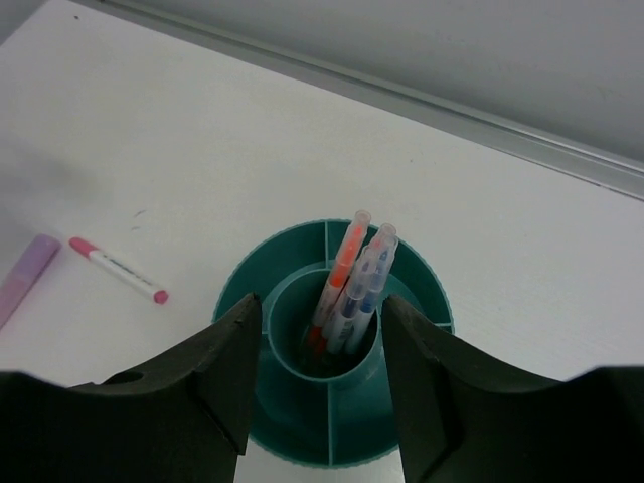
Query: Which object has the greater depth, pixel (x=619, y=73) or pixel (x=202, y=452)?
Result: pixel (x=619, y=73)
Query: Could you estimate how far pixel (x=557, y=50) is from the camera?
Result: 34.5 centimeters
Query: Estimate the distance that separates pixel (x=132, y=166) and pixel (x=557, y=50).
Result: 42.9 centimeters
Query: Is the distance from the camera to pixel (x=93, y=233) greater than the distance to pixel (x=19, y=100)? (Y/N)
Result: N
